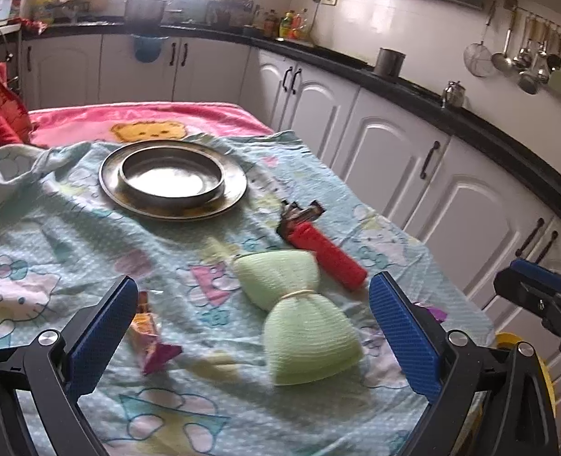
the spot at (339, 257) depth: 12 inches
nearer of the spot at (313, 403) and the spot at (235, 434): The spot at (235, 434)
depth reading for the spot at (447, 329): 12 inches
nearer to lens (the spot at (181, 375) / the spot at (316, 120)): The spot at (181, 375)
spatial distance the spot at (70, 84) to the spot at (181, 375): 58 inches
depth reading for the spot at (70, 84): 38 inches
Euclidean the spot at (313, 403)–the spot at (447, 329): 8 inches
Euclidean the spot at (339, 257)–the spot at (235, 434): 8 inches
